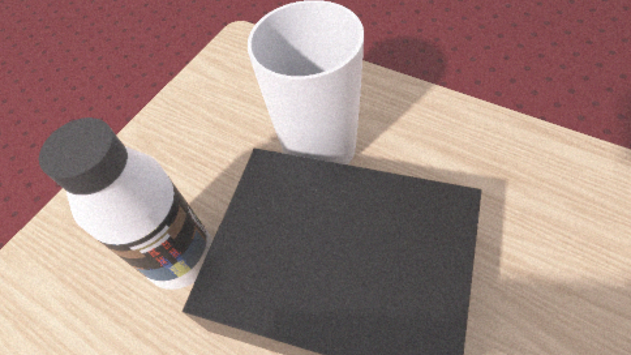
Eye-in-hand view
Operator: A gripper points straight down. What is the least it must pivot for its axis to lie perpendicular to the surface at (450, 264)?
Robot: approx. 0°
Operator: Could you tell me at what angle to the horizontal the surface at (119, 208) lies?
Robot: approx. 67°
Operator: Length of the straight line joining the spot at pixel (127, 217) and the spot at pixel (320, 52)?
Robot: approx. 14.8 cm
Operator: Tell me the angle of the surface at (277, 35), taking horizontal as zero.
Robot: approx. 88°
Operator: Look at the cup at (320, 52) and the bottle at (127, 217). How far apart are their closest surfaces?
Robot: approx. 6.6 cm
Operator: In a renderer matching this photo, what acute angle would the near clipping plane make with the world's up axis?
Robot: approx. 57°
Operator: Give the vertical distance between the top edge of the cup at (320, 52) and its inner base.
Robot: approx. 8.5 cm
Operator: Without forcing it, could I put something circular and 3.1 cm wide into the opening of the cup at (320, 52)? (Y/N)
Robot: Y
